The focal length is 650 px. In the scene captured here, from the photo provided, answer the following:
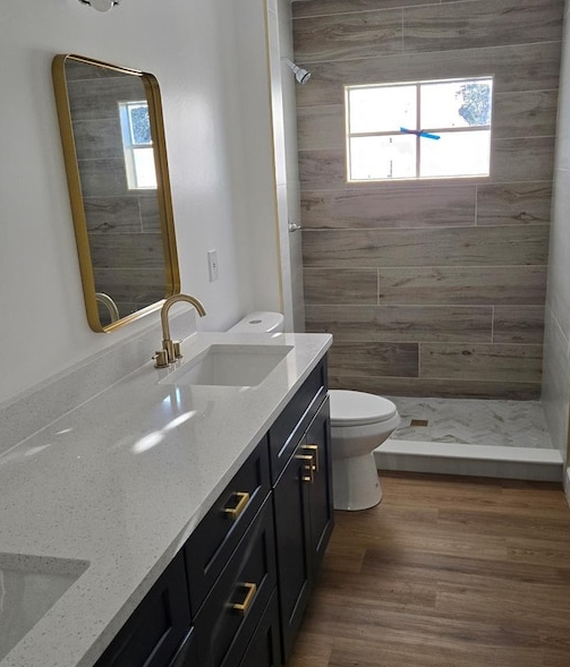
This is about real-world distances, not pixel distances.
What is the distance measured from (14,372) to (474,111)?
3.04m

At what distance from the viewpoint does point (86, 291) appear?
5.91 feet

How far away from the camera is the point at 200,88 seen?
2.59 metres

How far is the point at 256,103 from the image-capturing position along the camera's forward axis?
9.89ft

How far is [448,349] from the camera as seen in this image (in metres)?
3.98

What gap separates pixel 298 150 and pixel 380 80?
0.61m

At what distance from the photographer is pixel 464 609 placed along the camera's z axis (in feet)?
7.16

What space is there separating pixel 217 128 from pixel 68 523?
2.00 metres

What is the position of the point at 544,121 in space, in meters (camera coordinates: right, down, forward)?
(1.43, -1.17, 3.52)

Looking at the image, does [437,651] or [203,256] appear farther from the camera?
[203,256]

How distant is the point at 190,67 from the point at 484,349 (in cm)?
239

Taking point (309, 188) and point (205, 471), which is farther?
point (309, 188)

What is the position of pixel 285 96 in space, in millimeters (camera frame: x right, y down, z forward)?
(2, -1322, 3637)

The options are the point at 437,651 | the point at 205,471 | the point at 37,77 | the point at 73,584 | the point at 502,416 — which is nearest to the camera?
the point at 73,584

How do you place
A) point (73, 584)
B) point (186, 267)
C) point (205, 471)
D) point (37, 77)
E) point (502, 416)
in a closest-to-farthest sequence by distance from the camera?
point (73, 584) < point (205, 471) < point (37, 77) < point (186, 267) < point (502, 416)

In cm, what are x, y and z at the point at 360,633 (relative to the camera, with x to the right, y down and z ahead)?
(25, 99, 211)

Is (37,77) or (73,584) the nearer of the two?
(73,584)

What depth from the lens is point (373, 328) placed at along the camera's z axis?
4.09 m

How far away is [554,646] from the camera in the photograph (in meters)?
1.99

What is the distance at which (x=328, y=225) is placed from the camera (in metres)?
3.99

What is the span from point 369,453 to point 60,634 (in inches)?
82.5

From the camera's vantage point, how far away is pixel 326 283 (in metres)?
4.08

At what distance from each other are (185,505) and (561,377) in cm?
238
